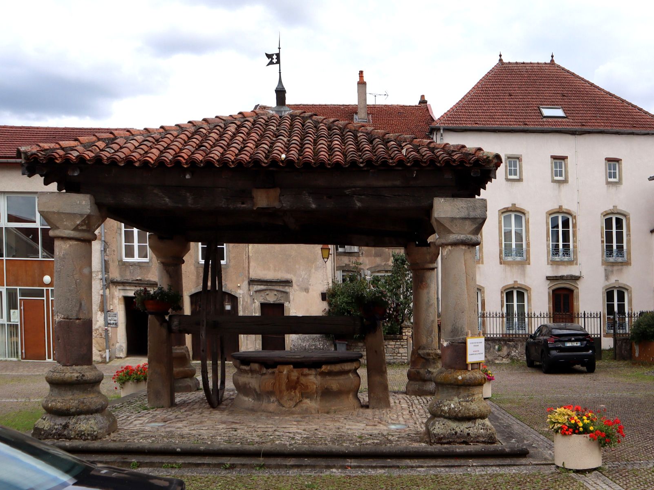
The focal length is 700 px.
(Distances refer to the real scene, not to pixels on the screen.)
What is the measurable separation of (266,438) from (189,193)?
124 inches

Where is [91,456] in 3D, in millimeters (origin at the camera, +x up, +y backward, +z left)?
(-2400, -7878, 2668)

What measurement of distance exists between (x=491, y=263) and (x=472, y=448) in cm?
1994

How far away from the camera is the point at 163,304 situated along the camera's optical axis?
412 inches

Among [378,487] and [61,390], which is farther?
[61,390]

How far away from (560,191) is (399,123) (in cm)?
776

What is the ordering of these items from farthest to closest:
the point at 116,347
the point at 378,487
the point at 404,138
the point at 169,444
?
the point at 116,347 > the point at 404,138 > the point at 169,444 > the point at 378,487

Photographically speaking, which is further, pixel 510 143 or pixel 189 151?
pixel 510 143

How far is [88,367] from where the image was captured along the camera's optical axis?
8.37m

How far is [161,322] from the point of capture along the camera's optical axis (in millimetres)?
10436

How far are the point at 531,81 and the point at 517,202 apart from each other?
19.7 ft

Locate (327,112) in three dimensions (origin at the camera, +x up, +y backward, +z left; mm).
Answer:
(6067, -31891, -28)

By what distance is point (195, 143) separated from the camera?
9020mm

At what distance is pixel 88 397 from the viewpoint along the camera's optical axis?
833cm

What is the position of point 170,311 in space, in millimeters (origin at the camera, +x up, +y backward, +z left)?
(-1261, -13203, 2976)

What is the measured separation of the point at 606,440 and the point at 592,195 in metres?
21.7

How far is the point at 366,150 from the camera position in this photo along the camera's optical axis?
8.62 meters

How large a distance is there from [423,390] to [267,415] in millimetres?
3226

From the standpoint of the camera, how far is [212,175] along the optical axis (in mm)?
8629

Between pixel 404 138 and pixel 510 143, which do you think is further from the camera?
pixel 510 143

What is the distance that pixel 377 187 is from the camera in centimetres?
853

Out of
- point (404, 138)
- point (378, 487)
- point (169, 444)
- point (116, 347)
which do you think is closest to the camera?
point (378, 487)

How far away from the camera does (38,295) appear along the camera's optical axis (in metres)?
23.0
